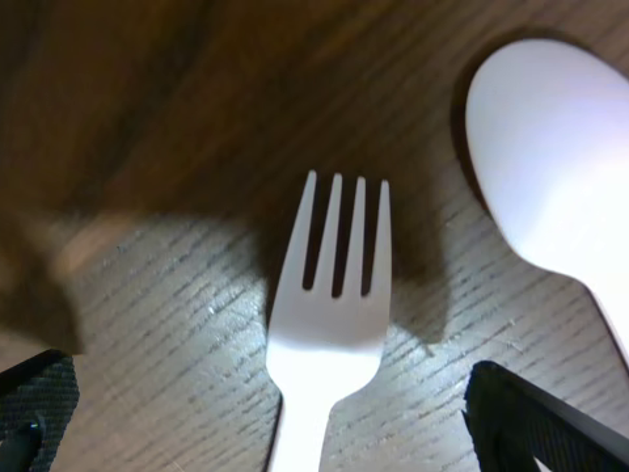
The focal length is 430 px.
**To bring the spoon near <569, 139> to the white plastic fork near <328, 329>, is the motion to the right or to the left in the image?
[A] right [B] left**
[B] left

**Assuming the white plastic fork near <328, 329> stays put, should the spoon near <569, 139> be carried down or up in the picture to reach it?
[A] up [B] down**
[B] down

